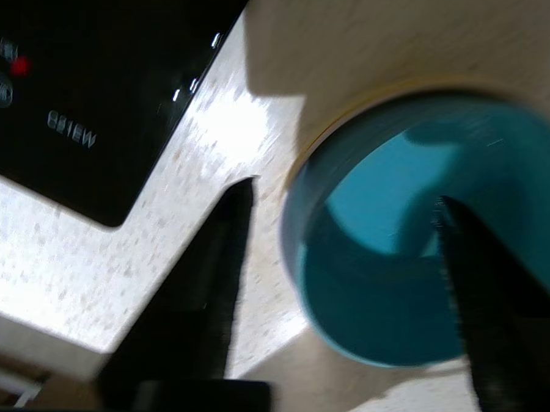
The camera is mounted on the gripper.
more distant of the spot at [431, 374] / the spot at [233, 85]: the spot at [431, 374]
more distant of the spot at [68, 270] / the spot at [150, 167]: the spot at [68, 270]
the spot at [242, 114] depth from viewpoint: 193 millimeters
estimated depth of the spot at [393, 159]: 189 millimeters
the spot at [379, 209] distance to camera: 203 millimeters
